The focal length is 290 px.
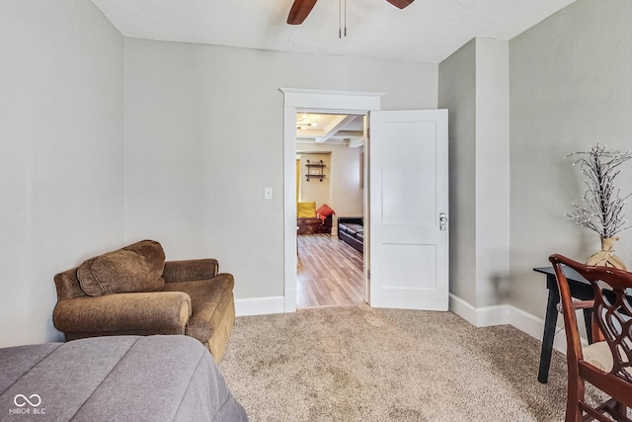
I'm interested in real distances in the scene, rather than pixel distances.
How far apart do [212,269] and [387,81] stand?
251cm

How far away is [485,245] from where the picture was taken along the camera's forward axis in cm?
259

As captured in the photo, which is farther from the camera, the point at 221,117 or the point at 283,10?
the point at 221,117

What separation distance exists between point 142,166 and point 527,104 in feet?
11.0

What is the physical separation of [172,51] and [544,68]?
312cm

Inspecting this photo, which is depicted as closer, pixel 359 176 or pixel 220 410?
pixel 220 410

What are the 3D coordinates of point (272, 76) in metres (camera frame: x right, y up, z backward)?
(-0.42, 1.30, -2.80)

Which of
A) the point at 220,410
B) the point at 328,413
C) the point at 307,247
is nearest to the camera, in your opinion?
the point at 220,410

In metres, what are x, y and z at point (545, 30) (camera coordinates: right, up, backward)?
(1.78, 1.40, -2.25)

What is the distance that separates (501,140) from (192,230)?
2920 mm

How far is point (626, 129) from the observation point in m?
1.76

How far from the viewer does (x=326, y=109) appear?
2910 mm

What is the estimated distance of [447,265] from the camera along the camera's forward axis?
9.41 ft

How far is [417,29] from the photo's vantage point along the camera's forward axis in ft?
8.00

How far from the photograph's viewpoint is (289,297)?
9.45 feet

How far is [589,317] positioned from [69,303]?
304cm

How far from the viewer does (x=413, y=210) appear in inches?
114

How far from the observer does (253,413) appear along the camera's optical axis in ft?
5.00

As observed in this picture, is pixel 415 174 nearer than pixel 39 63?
No

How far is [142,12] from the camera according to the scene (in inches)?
87.0

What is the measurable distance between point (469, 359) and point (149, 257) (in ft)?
7.86

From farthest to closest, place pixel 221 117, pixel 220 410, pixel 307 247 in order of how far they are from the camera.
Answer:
pixel 307 247
pixel 221 117
pixel 220 410

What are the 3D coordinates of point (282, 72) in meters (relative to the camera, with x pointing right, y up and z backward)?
(-0.32, 1.34, -2.82)
